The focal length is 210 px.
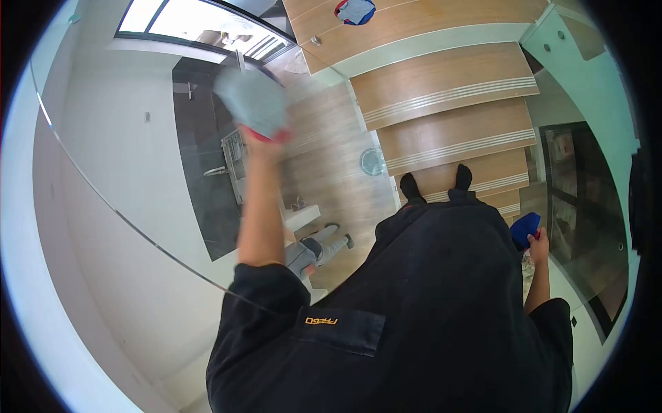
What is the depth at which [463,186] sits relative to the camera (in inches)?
40.83

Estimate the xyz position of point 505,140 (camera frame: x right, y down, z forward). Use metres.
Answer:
(0.952, -0.324, 0.760)

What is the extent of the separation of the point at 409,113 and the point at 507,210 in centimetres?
103.1

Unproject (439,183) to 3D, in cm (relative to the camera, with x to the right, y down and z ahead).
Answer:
(67.3, -10.7, 109.0)

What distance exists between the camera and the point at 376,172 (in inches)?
86.49

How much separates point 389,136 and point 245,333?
40.35 inches

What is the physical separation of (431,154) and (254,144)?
0.885 m

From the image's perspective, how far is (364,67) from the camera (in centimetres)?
77.1

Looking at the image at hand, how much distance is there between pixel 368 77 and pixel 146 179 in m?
2.126

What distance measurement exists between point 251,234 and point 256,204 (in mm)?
54

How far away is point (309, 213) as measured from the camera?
2602 millimetres

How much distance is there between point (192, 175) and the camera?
6.245ft

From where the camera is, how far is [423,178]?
44.64 inches

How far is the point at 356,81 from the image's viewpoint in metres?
0.850

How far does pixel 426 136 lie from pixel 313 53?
0.651m

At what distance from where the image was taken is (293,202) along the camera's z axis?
2.837m

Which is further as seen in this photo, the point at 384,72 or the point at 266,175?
the point at 384,72

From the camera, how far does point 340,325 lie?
7.93 inches

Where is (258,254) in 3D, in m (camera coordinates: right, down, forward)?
(-0.109, 0.088, 0.345)

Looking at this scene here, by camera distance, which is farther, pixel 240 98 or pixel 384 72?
pixel 384 72
